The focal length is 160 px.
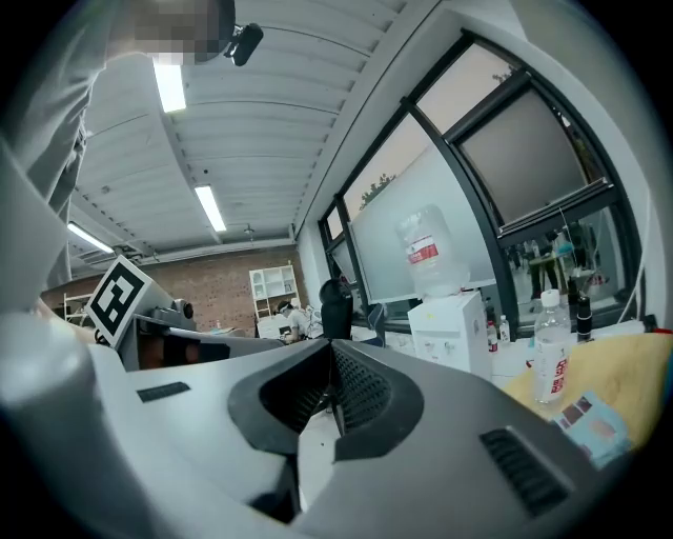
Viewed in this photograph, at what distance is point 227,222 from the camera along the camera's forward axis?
9.494ft

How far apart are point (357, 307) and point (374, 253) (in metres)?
1.232

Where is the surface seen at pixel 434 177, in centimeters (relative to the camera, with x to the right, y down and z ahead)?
(84.9, -73.9, 111.3)

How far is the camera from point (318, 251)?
3.372 meters

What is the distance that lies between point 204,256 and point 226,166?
263.4 centimetres

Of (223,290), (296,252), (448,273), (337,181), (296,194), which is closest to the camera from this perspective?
(448,273)

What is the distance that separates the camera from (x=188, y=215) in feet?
7.182

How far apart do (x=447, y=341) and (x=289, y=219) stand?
3.665 m

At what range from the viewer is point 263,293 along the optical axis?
11.413 ft

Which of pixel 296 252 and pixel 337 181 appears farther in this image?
pixel 296 252

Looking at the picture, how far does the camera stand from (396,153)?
56.09 inches

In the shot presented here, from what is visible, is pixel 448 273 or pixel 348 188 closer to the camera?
pixel 448 273

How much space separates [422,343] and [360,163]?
2.194 m

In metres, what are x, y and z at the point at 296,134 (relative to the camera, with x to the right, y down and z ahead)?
(-0.460, -1.579, 1.578)

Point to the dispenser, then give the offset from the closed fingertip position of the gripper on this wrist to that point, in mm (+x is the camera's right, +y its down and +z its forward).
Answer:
(451, 320), offset (498, 179, 451)

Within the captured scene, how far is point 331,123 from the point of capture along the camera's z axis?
1.548 meters

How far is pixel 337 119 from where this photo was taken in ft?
4.867

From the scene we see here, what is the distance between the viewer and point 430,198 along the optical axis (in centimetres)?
120.5
